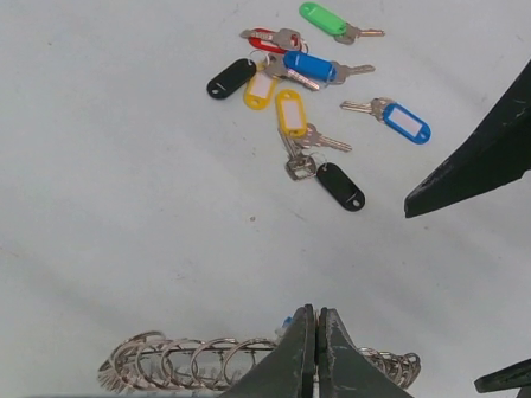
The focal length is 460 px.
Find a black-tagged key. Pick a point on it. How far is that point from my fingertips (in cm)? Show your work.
Where the fingertips would meet: pixel (315, 317), depth ≈ 14.9 cm
Black-tagged key: pixel (242, 70), depth ≈ 39.0 cm
Ahead = object depth - fingertip depth = 39.0 - 14.9 = 24.1 cm
Right of the fingertips ≈ -6.5 cm
Down from the fingertips ≈ -18.0 cm
Straight-line distance = sqrt(ahead^2 + right^2 + down^2) = sqrt(24.1^2 + (-6.5)^2 + (-18.0)^2) = 30.8 cm
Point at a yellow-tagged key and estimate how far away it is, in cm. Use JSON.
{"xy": [292, 120], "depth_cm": 38.9}
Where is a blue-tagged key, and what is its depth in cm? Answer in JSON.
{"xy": [382, 108], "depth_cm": 41.7}
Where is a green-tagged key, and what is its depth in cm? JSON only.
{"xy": [319, 15], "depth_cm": 43.4}
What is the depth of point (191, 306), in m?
0.324
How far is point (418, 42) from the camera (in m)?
0.457
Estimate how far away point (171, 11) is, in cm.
40.1
